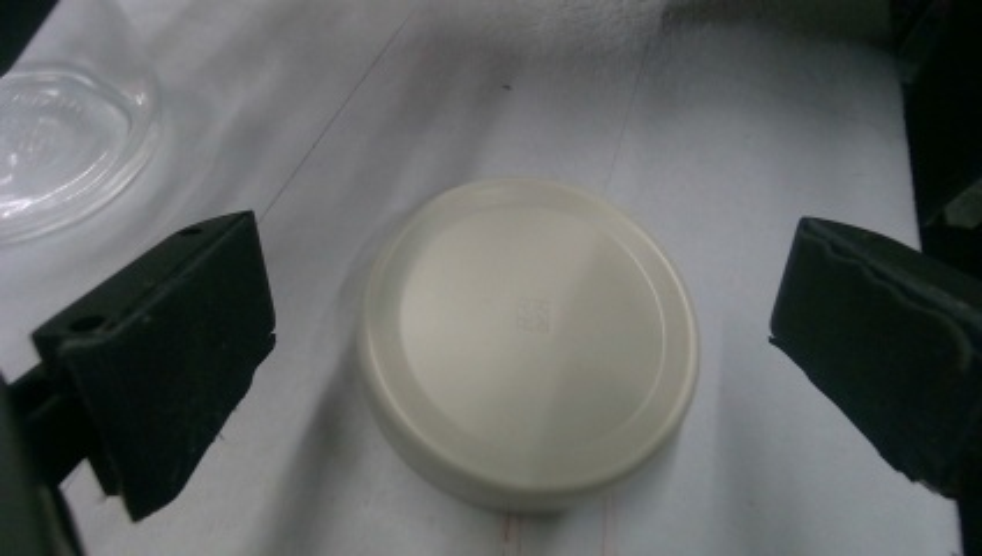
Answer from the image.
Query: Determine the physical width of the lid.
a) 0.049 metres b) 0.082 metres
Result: b
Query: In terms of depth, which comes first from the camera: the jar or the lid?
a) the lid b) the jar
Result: a
